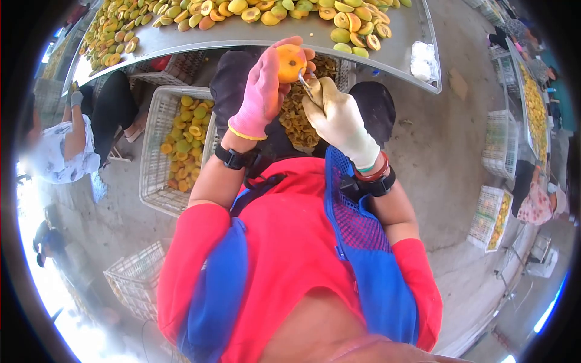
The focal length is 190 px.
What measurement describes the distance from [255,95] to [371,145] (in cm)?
19.5

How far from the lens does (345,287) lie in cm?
17.5

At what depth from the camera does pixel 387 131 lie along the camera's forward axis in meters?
0.508

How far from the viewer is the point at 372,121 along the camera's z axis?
487 millimetres

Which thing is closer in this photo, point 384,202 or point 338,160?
point 384,202

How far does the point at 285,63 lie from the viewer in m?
0.231

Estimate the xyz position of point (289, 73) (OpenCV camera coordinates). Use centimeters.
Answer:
(-1.3, -15.5, 23.8)

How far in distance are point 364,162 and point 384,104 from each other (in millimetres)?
327

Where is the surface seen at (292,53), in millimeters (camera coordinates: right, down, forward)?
(-8, -177, 215)

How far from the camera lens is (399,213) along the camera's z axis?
1.026ft

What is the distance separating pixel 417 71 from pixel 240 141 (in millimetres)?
599

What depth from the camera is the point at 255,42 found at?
0.410m

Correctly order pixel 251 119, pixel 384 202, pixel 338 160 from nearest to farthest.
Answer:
1. pixel 251 119
2. pixel 384 202
3. pixel 338 160

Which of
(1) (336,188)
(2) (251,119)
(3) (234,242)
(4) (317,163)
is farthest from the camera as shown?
(4) (317,163)

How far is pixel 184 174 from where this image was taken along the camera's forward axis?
855mm

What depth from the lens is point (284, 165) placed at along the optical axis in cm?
42.4

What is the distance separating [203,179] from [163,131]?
653 millimetres

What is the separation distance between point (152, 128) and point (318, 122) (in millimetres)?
780

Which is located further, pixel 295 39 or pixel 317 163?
pixel 317 163

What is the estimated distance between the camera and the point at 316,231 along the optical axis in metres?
0.239

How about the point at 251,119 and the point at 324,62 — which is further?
the point at 324,62

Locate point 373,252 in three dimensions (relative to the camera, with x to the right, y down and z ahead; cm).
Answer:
(10.1, 9.8, 22.5)

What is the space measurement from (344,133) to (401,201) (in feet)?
0.569
